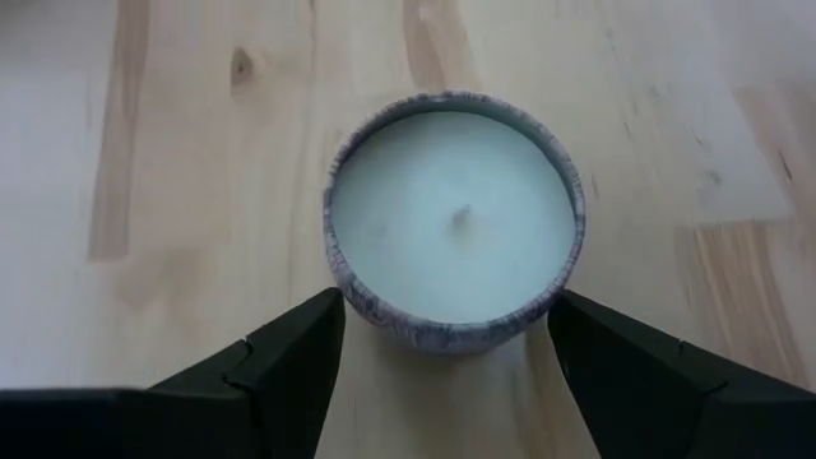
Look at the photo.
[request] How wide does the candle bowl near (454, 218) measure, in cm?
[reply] About 5.9 centimetres.
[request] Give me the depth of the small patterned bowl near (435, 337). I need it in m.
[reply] About 0.087 metres.
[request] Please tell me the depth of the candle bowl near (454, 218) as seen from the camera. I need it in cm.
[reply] About 9.7 centimetres.
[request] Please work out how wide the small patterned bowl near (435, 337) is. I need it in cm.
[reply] About 5.9 centimetres.
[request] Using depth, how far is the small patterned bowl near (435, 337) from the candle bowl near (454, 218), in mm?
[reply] About 28 millimetres.
